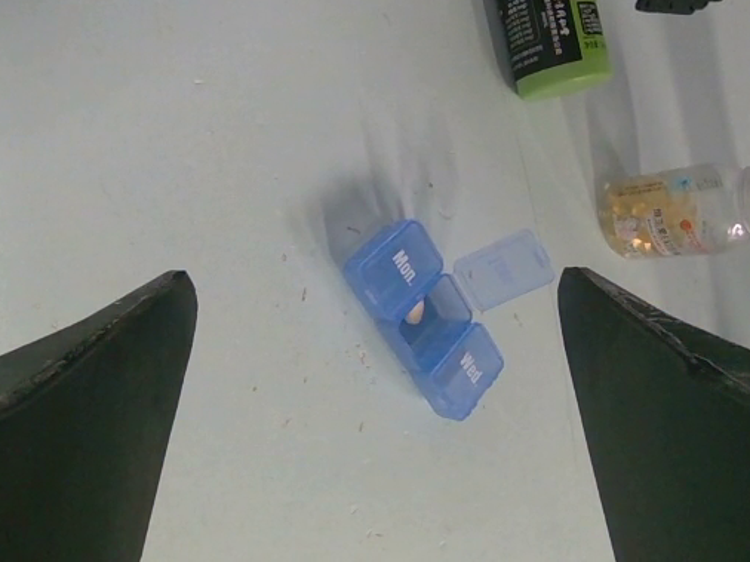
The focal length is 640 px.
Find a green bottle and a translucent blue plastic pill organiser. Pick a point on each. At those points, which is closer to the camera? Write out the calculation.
Green bottle: at (550, 24), depth ~ 32.5 cm
Translucent blue plastic pill organiser: at (415, 298), depth ~ 27.0 cm
Comparison: 27.0 < 32.5
Answer: translucent blue plastic pill organiser
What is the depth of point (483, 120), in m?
0.340
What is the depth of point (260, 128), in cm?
26.2
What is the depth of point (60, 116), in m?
0.218
